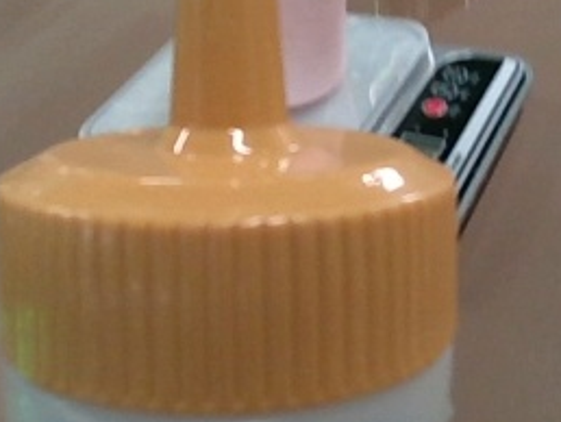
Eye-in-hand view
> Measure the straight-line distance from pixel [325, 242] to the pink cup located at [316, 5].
0.302 metres.
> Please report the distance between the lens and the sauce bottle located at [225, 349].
0.074 metres.
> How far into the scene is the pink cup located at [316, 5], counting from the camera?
0.364 metres.
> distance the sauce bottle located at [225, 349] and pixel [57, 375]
0.016 metres.
